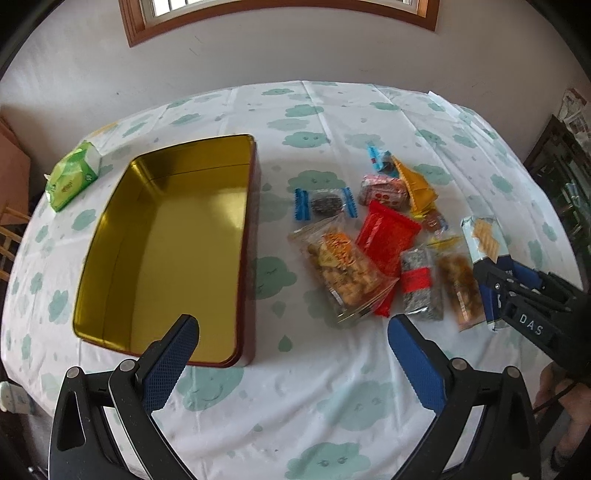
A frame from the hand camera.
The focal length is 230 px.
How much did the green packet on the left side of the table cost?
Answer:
I can't tell what it cost from the photo.
Looking at this photo, what's the depth of the point at <419, 281>? Reply in plain English.
Answer:
That's 6.4 in.
the red pack at <388, 236> further from lens than the cloud-print tablecloth at <332, 388>
Answer:
yes
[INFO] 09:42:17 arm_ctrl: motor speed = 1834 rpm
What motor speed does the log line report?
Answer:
The log line reports a motor speed of 1834 rpm.
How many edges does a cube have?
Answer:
A cube has 12 edges.
I want the one farther from the camera, the orange pack at <417, 185> or point <289, 356>. Reply in plain English.
Answer:
The orange pack at <417, 185>, I'd say.
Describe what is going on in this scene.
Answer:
A table covered with a white cloth printed with pale green clouds holds an empty gold-coloured tray and a pile of small wrapped snacks. A green packet sits near the left edge of the table. Black gripper arms with blue pads reach in from the bottom, and another black device and part of a hand show at the right.
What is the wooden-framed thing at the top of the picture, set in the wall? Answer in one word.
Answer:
Window
